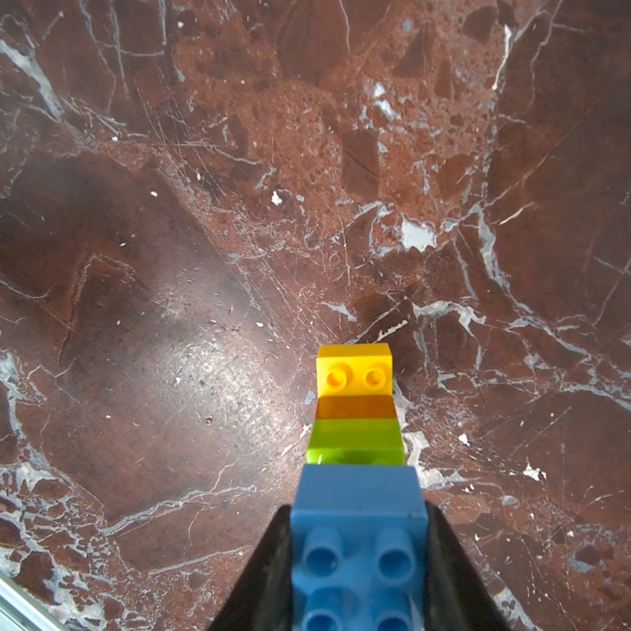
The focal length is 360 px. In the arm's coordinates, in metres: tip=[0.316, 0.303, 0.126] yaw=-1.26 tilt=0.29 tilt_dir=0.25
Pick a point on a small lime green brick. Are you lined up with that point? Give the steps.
Small lime green brick: pixel (347, 441)
Where the gripper would land: (358, 520)
Offset right in the picture ≈ -0.004 m
Offset up in the picture ≈ 0.008 m
Picture right, in the arm's axes = (cos(yaw), sin(yaw)) = (cos(-1.26), sin(-1.26)) = (0.306, -0.952)
Picture up, in the arm's axes = (-sin(yaw), cos(yaw)) = (0.952, 0.306)
Move = offset right × picture right + offset up × picture up = -0.004 × (0.306, -0.952) + 0.008 × (0.952, 0.306) = (0.006, 0.006) m
Target = tip + move = (0.316, 0.303) + (0.006, 0.006) = (0.322, 0.309) m
Length of the move = √(0.006² + 0.006²) = 0.008 m
Lined up (within 0.02 m)? 0.008 < 0.02, so yes
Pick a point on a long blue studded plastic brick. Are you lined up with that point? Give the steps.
Long blue studded plastic brick: pixel (358, 518)
Where the gripper would land: (358, 520)
Offset right in the picture ≈ -0.001 m
Offset up in the picture ≈ 0.010 m
Picture right, in the arm's axes = (cos(yaw), sin(yaw)) = (cos(-1.26), sin(-1.26)) = (0.306, -0.952)
Picture up, in the arm's axes = (-sin(yaw), cos(yaw)) = (0.952, 0.306)
Move = offset right × picture right + offset up × picture up = -0.001 × (0.306, -0.952) + 0.010 × (0.952, 0.306) = (0.009, 0.004) m
Target = tip + move = (0.316, 0.303) + (0.009, 0.004) = (0.325, 0.307) m
Length of the move = √(0.009² + 0.004²) = 0.010 m
Lined up (within 0.02 m)? 0.010 < 0.02, so yes
